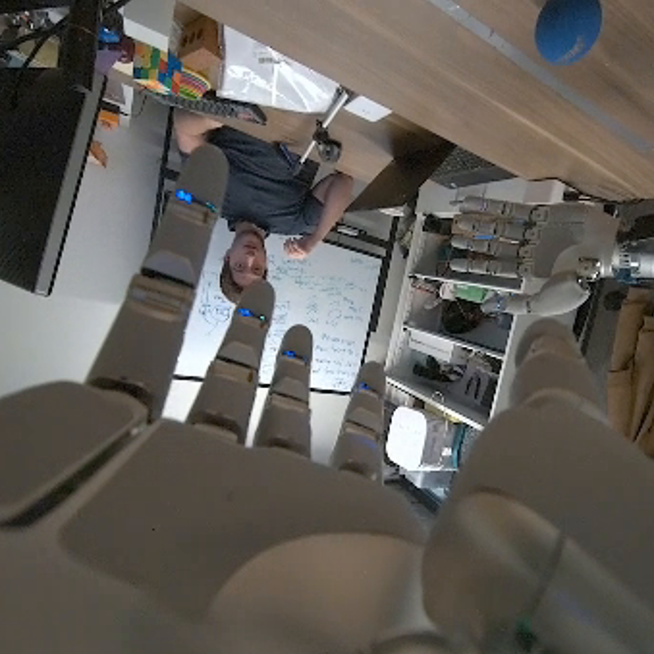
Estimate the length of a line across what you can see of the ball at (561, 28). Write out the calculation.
Physical size ≈ 5.5 cm
Opposite edges: (535, 28), (600, 28)
Size in pixels = 600 − 535 = 65 px
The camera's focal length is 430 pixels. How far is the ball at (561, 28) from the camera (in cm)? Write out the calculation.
Distance = focal length × physical size / size in pixels = 430 × 5.5 / 65 = 36.4 cm
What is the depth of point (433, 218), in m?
2.583
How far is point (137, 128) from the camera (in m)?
2.023
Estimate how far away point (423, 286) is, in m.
2.634
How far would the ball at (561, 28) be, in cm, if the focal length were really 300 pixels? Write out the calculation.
Distance = focal length × physical size / size in pixels = 300 × 5.5 / 65 = 25.4 cm
